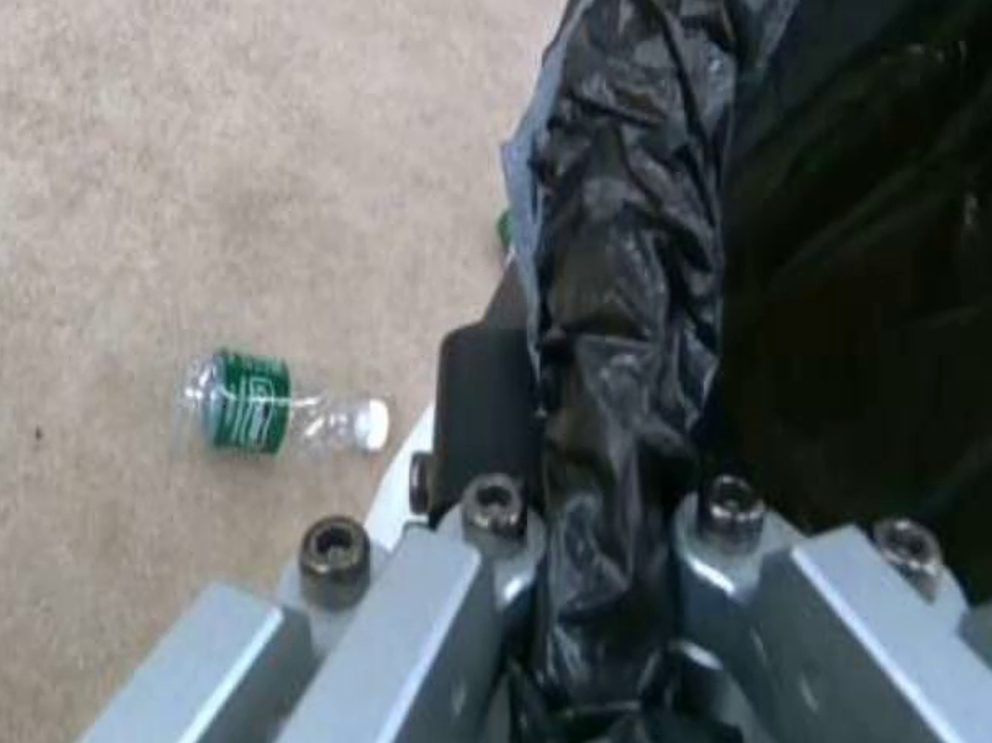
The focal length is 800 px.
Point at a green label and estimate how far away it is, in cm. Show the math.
Pixel: (251, 416)
Opposite edges: (219, 399), (289, 406)
Span in the image = √((289 - 219)² + (406 - 399)²) = 70 px
Physical span ≈ 5.2 cm
Depth = focal length × physical span / span in the image = 800 × 5.2 / 70 = 59.4 cm
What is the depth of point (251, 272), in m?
0.75
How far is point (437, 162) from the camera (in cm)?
95.1
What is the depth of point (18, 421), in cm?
58.0
